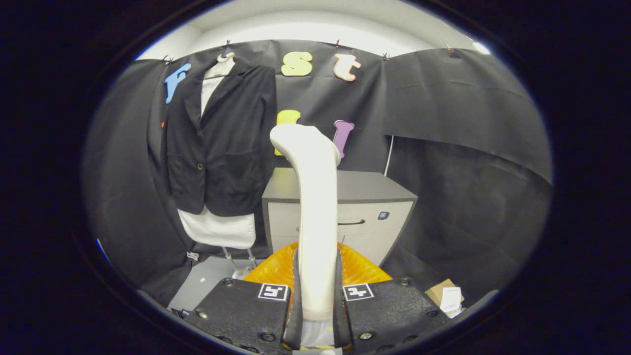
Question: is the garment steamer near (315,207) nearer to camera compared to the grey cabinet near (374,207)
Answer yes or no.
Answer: Yes.

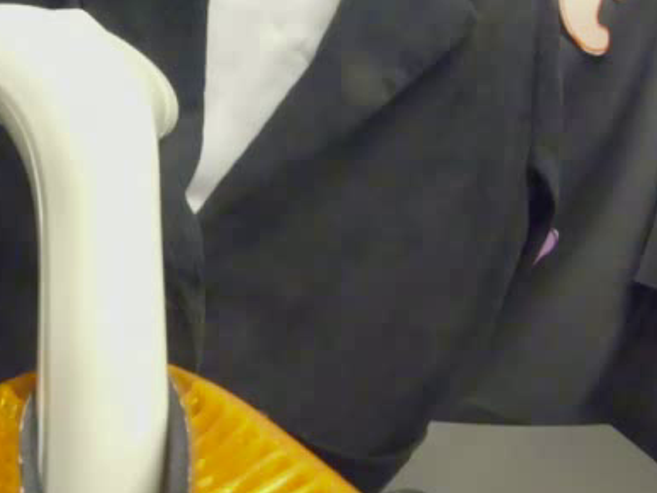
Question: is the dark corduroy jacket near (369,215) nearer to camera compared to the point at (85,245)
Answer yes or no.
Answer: No.

